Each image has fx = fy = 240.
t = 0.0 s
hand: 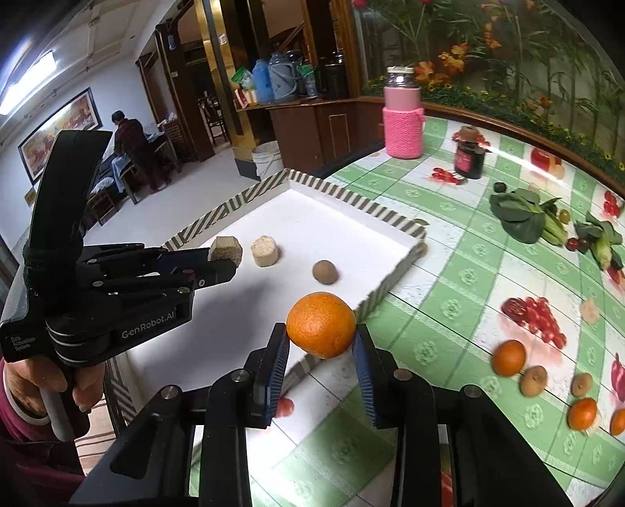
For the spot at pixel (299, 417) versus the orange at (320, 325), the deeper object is the spot at pixel (299, 417).
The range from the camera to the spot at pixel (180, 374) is 18.3 cm.
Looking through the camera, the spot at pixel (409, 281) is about 22.6 cm away.
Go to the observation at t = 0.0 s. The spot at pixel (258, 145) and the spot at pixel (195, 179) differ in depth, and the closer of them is the spot at pixel (258, 145).
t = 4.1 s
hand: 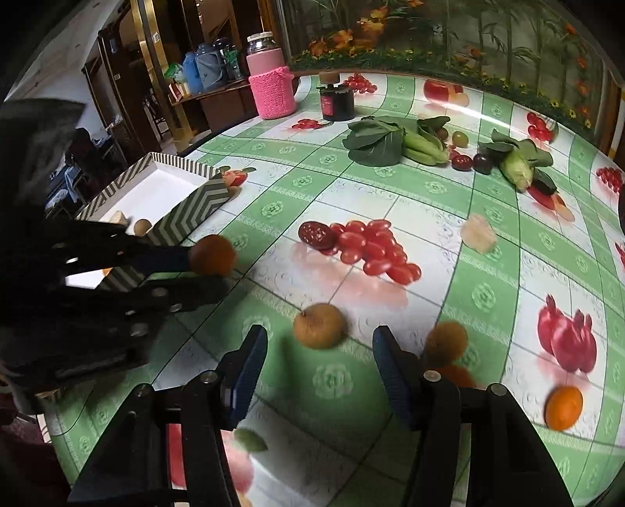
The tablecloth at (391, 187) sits 21.8 cm from the camera.
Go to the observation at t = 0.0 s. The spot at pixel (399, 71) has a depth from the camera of 29.4 cm.
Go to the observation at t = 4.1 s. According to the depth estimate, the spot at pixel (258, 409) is 11.7 cm from the camera.
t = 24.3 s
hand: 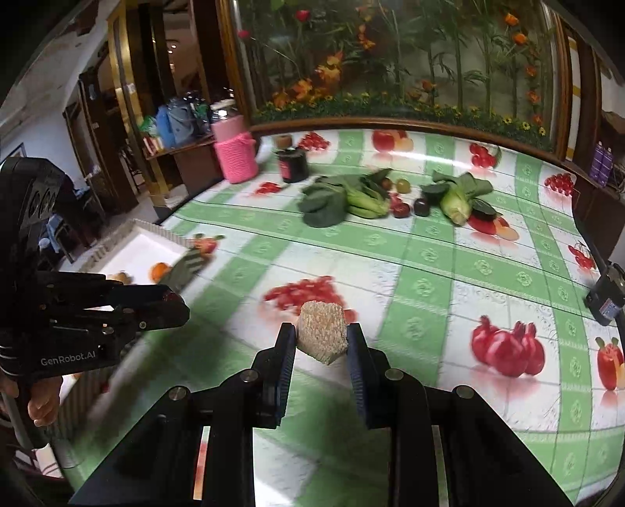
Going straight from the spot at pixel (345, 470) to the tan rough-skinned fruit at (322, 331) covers 10.3 cm.
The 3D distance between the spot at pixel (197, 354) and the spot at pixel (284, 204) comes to 26.5 cm.
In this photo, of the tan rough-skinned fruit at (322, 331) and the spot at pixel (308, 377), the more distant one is the spot at pixel (308, 377).
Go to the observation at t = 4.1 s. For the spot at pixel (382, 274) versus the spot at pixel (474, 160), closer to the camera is the spot at pixel (382, 274).
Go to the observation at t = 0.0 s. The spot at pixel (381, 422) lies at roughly 6.2 cm from the camera.
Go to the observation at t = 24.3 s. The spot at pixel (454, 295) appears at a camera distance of 20.7 cm.
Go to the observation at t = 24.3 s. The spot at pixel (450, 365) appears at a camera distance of 16.0 cm.
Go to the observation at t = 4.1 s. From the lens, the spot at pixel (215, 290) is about 13.3 cm away.
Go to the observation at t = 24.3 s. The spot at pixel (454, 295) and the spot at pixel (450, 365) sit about 7.4 cm from each other.
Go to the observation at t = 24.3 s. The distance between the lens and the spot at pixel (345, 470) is 11.6 cm.
